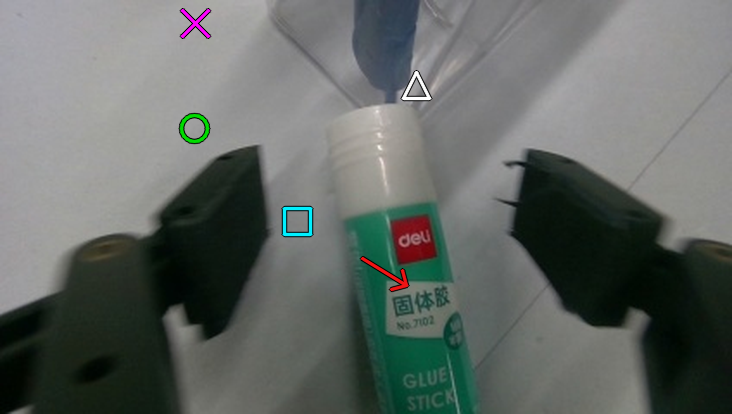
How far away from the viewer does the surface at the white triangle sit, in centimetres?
Approx. 11.9 cm
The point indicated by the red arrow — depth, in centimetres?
Approx. 8.5 cm
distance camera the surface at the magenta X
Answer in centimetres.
Approx. 11.7 cm
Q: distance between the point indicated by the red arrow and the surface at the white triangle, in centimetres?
Approx. 6.6 cm
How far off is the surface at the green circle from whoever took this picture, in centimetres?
Approx. 11.2 cm
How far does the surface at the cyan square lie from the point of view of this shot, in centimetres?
Approx. 11.1 cm
